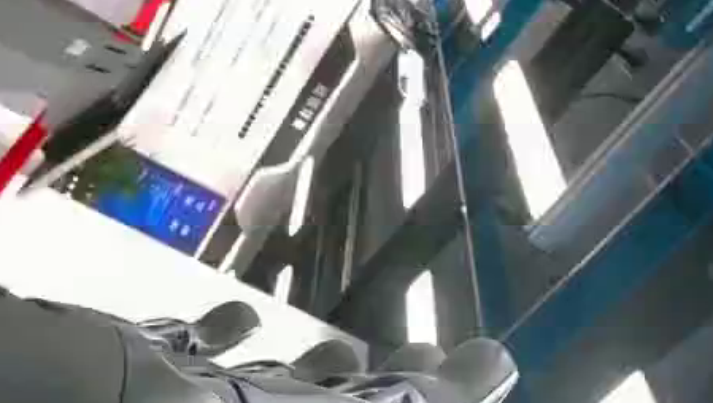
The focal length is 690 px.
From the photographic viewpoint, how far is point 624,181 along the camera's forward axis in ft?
8.659

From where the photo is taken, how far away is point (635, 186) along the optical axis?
8.679ft

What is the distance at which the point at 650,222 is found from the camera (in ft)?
7.356

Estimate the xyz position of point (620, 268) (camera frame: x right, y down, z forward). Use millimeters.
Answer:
(887, 226, 2340)

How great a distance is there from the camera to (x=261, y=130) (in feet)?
29.850

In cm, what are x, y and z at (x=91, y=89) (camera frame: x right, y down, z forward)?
(-54.9, -23.2, 139.9)

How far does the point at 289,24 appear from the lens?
8.340m

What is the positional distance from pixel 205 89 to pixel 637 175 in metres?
7.015

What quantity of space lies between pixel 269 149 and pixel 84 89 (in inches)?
309.96

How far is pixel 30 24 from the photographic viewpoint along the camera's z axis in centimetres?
141.6

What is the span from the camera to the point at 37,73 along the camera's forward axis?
1379 mm

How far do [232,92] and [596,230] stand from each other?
6.744 m

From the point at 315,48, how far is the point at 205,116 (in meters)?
1.754

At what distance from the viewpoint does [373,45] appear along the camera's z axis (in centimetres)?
827.7

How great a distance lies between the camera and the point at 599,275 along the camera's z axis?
7.779 feet

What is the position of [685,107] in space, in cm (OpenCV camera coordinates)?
(116.2, -33.6, 243.9)

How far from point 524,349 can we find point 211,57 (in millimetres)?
6912
